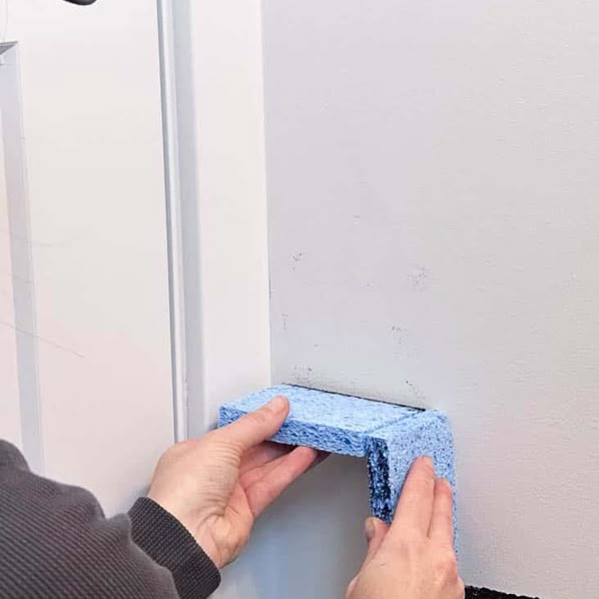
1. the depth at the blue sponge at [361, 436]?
Estimated at 1043 mm.
